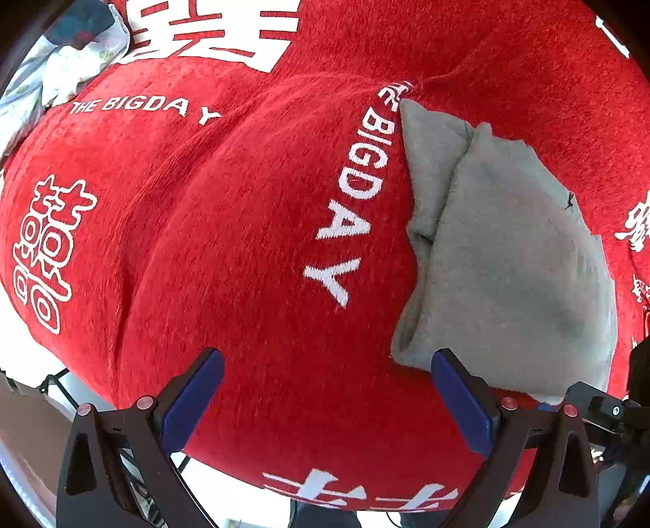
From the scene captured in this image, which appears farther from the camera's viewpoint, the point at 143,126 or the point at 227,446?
the point at 143,126

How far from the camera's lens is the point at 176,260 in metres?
0.17

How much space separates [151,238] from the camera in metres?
0.18

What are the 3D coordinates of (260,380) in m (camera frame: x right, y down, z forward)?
(-0.045, 0.070, 0.157)

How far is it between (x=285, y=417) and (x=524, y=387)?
8.46 inches

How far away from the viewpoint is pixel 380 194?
0.620ft

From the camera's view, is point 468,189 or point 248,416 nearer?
point 248,416

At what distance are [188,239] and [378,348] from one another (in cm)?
16.5

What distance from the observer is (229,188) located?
0.19 metres

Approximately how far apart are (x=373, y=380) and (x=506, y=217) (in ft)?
0.66

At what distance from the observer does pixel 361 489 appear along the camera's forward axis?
15.8cm

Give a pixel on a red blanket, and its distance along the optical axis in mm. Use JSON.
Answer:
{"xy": [228, 228], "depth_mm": 176}

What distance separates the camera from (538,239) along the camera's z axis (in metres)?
0.20

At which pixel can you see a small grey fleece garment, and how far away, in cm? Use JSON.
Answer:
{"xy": [508, 252], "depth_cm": 18.8}

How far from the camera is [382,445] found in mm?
157

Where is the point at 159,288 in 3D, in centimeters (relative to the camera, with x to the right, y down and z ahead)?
(-13.3, 0.9, 16.8)

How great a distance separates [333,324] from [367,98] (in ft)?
0.73

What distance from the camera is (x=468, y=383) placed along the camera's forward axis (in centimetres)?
7.9
